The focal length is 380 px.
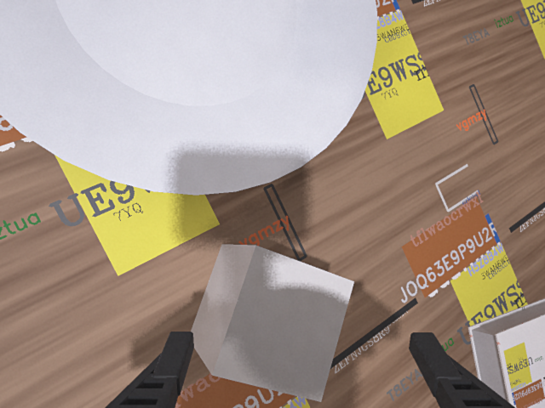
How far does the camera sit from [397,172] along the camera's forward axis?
240mm

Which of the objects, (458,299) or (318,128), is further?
(458,299)

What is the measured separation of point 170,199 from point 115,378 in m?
0.085

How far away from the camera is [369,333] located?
222mm

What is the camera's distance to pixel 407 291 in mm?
235

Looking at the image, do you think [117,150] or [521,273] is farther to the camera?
[521,273]

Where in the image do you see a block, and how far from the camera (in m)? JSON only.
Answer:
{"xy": [271, 320], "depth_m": 0.144}

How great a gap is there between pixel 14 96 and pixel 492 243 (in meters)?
0.287

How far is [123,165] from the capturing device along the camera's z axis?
0.553 feet

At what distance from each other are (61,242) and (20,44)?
0.282 feet

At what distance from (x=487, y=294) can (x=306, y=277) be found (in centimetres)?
17.2

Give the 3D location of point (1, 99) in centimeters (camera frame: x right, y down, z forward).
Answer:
(-10.9, -4.2, 15.3)

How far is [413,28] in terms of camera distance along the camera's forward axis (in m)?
0.256

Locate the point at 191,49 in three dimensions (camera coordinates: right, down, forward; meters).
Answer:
(-0.041, -0.079, 0.195)

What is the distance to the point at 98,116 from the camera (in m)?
0.170

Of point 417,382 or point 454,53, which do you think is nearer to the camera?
point 417,382

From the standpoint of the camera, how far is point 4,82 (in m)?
0.155

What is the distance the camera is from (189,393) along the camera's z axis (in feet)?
0.603
